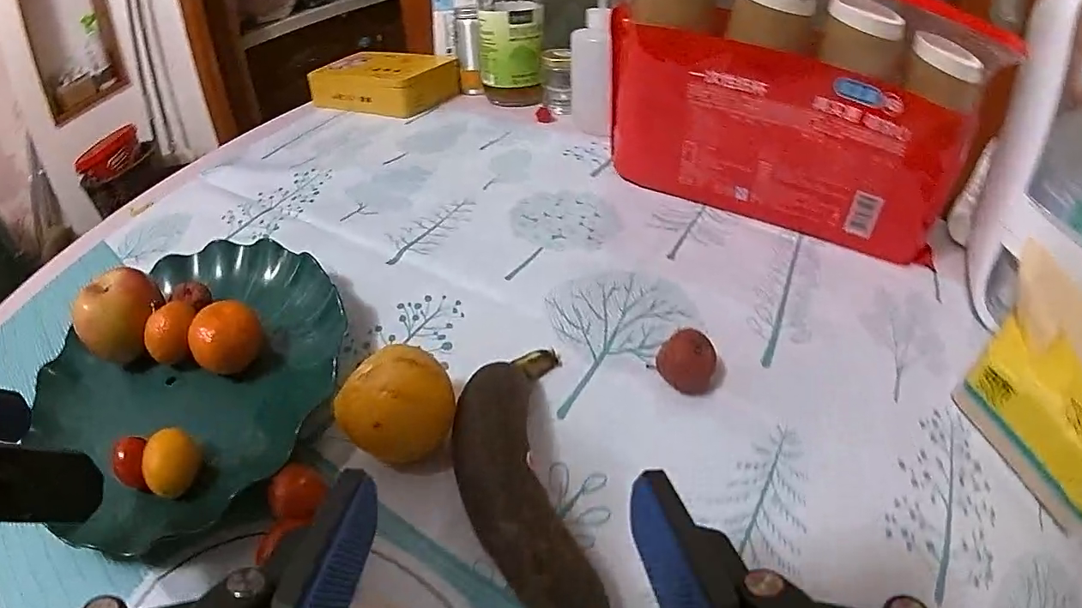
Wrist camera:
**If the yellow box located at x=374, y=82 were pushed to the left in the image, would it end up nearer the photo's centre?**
no

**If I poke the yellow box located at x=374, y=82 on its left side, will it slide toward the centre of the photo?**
yes

